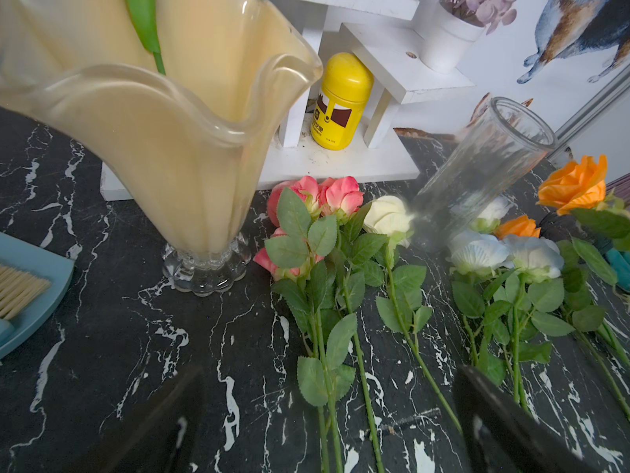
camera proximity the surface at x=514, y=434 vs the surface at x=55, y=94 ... The surface at x=514, y=434
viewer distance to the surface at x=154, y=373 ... 0.246 metres
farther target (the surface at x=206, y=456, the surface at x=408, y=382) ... The surface at x=408, y=382
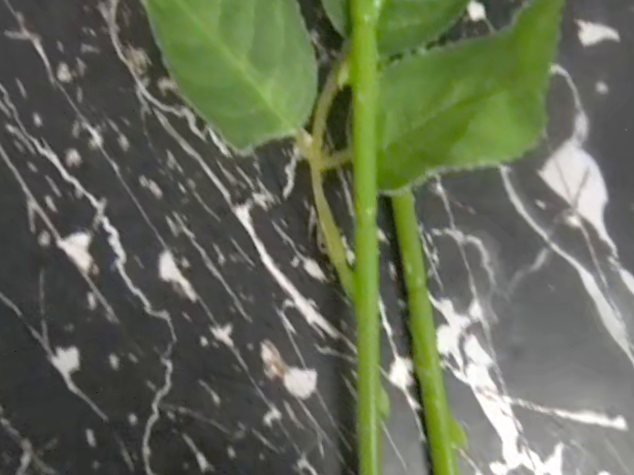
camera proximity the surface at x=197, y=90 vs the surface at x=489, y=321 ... The surface at x=197, y=90
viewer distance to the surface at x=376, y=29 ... 0.129 metres
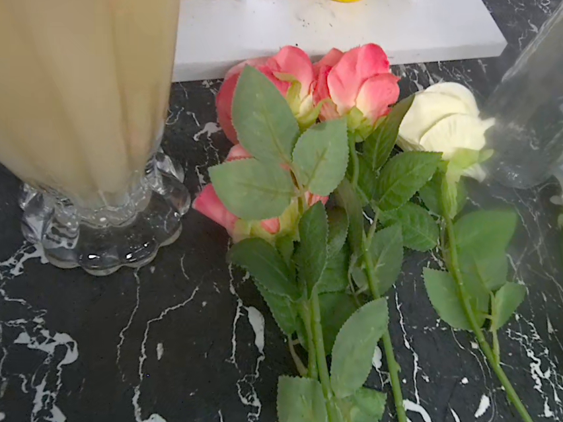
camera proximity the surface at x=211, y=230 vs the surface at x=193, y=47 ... The surface at x=211, y=230
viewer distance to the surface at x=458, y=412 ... 0.256 metres
